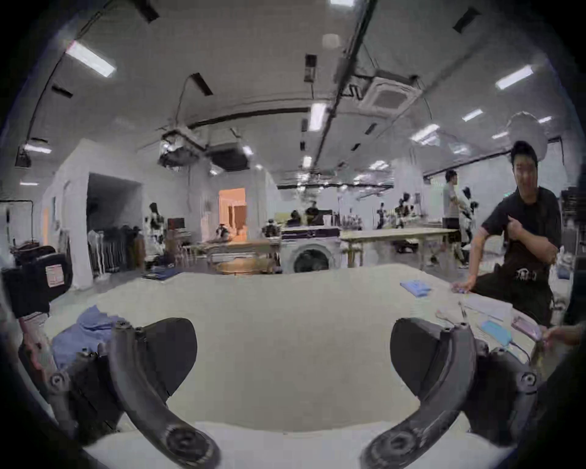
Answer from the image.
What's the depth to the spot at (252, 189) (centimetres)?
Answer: Its depth is about 646.5 centimetres.
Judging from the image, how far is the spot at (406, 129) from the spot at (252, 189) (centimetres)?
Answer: They're about 694.4 centimetres apart.
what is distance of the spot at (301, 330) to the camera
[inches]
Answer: It's about 19.7 inches away.
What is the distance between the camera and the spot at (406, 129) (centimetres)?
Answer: Its depth is about 537.7 centimetres.
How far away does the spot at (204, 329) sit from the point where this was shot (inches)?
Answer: Maybe 19.0 inches.
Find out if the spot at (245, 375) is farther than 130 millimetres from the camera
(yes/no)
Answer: yes
